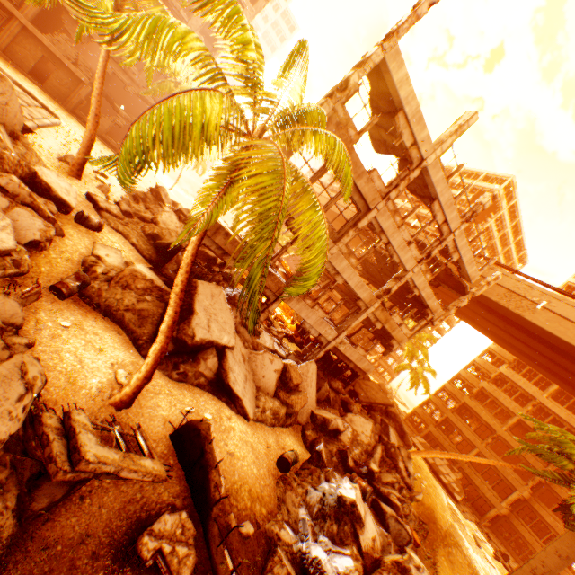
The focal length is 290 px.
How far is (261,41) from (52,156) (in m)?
71.3

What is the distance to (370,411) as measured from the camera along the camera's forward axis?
22062 millimetres

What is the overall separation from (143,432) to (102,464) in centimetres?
189

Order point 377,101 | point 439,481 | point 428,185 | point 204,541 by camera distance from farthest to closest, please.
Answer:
point 439,481, point 428,185, point 377,101, point 204,541

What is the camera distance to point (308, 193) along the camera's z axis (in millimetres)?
6215

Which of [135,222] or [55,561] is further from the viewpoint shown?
[135,222]

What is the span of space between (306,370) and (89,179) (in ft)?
50.6

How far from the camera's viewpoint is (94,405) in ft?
21.7

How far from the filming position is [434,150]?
13.1 m

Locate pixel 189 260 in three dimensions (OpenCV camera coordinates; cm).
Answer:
(-235, -65, 687)

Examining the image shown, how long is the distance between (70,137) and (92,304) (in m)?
16.5

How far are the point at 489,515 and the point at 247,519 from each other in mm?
37660

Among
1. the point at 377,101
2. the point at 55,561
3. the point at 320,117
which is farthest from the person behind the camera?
the point at 377,101

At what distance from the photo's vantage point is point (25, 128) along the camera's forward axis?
12.6m

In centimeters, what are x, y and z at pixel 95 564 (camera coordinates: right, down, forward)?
(-309, 447, 463)

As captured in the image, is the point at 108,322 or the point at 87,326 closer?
the point at 87,326

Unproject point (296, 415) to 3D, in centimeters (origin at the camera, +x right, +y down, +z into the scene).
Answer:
(45, 607, 1363)

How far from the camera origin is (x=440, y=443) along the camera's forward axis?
37.2 metres

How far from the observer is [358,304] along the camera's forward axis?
16391 millimetres

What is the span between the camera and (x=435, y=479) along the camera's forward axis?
31.3 m

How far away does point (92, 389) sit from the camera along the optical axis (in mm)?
6805

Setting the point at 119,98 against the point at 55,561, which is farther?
the point at 119,98

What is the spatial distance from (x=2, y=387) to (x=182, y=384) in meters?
5.14
